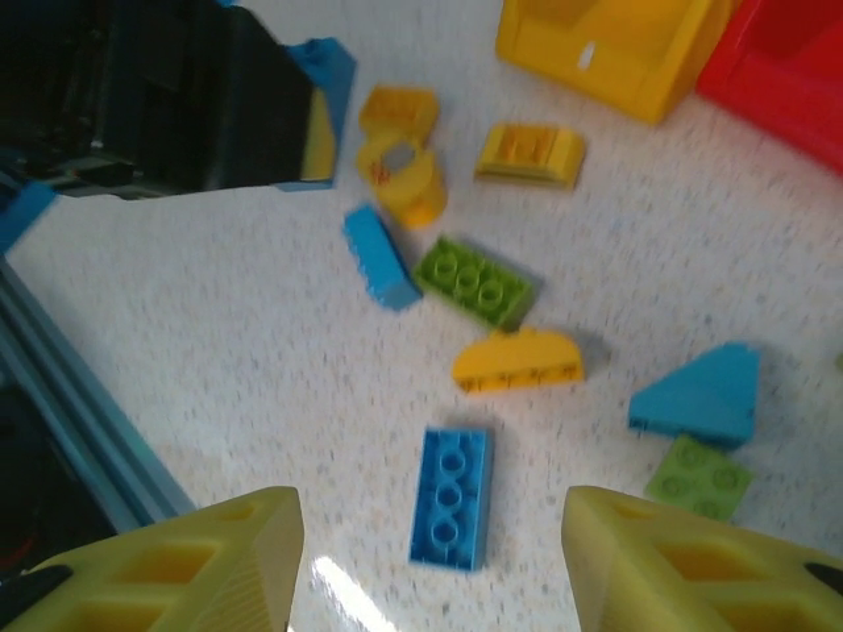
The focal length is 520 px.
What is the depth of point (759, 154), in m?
0.281
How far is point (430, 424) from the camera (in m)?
0.283
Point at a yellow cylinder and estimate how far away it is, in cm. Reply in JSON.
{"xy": [406, 178], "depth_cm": 31.3}
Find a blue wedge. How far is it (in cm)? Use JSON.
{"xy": [698, 395], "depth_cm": 21.7}
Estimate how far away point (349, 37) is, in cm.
43.3
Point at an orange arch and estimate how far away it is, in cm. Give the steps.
Pixel: (518, 361)
Endpoints: (453, 366), (582, 351)
Span in pixels = sqrt((582 - 453)**2 + (366 - 351)**2) = 130 px
Physical span ~ 6.2 cm
Distance from the camera = focal length * physical span / span in pixels = 520 * 6.2 / 130 = 24.8 cm
